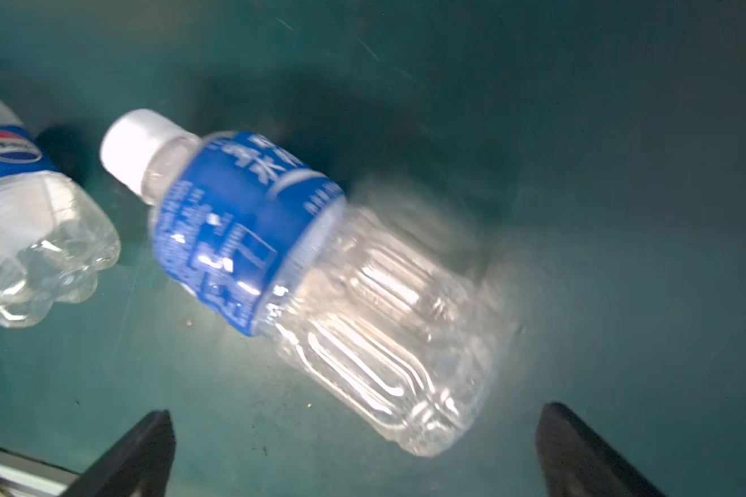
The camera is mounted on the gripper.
Input: If you read the photo like a line of Hebrew text, does the blue label near [246, 197] come after or before the middle?
Output: after
Input: Which vertical edge of the picture, left or right, is nearest to the blue label near [246, 197]?
Output: left
